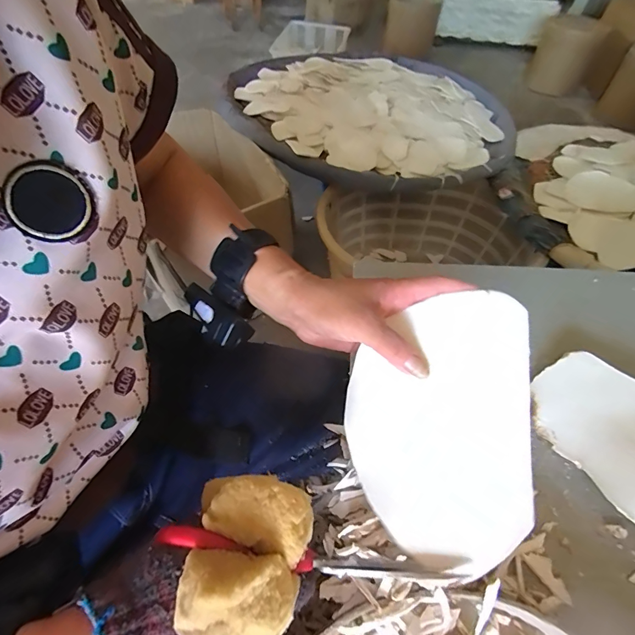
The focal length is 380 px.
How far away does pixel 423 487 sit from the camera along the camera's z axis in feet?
0.853

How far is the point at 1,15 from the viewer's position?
0.498ft

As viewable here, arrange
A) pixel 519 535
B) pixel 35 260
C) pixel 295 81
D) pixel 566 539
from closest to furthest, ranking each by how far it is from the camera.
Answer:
pixel 35 260 < pixel 519 535 < pixel 566 539 < pixel 295 81

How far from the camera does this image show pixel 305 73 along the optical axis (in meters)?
1.354

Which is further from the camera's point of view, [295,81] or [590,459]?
[295,81]

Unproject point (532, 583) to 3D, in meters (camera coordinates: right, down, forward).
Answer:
(0.169, 0.208, 0.301)

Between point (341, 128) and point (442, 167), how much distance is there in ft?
1.029

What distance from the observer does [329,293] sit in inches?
11.31

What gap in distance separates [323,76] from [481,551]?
1.484 metres

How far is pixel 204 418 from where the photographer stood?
381mm

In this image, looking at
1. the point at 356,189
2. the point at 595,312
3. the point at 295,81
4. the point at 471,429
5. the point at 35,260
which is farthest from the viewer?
the point at 295,81

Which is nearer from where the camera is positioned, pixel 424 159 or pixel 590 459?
pixel 590 459

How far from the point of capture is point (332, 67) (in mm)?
1406

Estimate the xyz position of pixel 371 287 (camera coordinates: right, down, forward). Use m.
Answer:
(0.041, -0.024, 0.296)

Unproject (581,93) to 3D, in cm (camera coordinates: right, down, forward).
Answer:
(150.8, -127.9, 218.7)

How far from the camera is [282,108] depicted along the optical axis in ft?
3.854

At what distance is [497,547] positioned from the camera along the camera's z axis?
23.7 centimetres

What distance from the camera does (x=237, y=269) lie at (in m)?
0.317

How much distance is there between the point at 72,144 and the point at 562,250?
0.958 metres

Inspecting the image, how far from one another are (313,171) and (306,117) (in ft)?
0.710

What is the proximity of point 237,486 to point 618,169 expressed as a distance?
123.1cm

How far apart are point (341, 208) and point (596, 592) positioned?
992mm

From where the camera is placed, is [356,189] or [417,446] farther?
[356,189]
